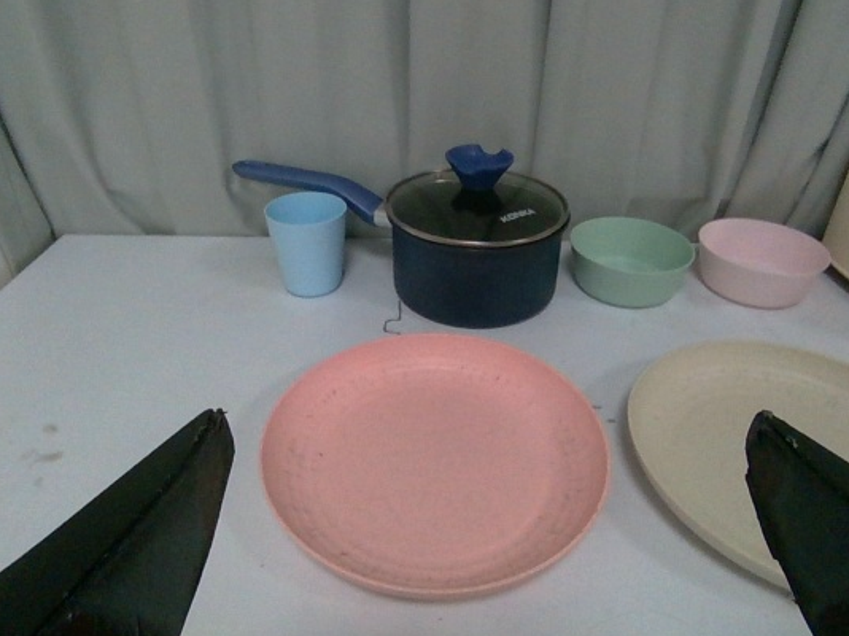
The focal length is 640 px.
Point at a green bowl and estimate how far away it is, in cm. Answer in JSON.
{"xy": [617, 248], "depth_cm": 67.3}
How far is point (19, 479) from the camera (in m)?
0.429
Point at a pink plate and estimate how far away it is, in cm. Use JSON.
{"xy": [438, 463], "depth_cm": 43.7}
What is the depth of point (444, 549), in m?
0.378
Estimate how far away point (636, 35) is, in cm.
56.8
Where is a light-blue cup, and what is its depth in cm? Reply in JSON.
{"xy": [307, 221], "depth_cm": 63.1}
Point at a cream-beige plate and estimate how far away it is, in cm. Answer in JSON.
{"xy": [695, 401], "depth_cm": 47.1}
